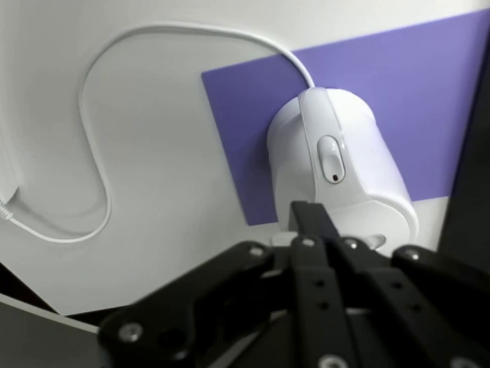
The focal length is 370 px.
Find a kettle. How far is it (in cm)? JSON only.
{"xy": [375, 153], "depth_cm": 34.6}
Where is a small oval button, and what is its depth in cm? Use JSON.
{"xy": [332, 160], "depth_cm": 28.9}
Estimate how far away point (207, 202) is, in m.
0.55
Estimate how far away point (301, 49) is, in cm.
40.2
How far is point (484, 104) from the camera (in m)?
0.44
